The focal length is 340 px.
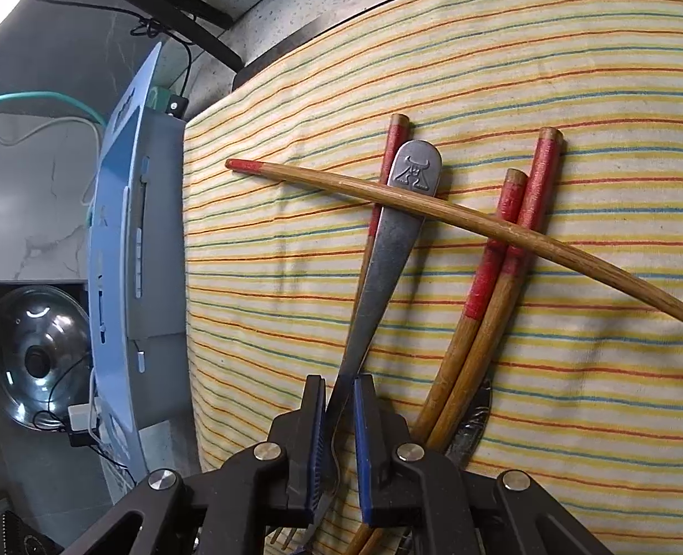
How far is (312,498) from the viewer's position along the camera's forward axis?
6.6cm

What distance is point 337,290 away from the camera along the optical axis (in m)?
0.14

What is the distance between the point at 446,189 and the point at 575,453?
9.4cm

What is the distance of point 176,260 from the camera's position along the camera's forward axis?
23.3cm

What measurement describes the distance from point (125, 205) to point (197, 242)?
2.37 inches

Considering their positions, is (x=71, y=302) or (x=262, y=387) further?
(x=71, y=302)

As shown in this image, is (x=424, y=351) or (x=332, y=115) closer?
(x=424, y=351)

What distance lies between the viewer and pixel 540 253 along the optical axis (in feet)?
0.26

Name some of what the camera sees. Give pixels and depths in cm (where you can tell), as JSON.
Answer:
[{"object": "single chopstick", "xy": [378, 188], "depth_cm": 11.0}, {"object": "crossing chopstick", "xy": [475, 219], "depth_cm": 8.9}, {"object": "fork", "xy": [394, 238], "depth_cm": 11.0}, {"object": "cloth-covered tabletop", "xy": [613, 94]}]

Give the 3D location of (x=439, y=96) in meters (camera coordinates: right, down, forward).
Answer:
(0.035, -0.066, 0.109)

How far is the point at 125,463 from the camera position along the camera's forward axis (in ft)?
0.81

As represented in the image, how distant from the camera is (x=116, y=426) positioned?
0.26 meters

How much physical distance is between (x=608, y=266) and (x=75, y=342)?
30.50 inches

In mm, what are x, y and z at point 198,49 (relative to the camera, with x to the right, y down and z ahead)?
(-172, -280, 323)

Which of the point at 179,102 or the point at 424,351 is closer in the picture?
the point at 424,351

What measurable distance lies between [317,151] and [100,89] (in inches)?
19.04

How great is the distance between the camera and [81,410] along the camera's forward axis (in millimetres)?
440

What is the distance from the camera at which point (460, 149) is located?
105mm
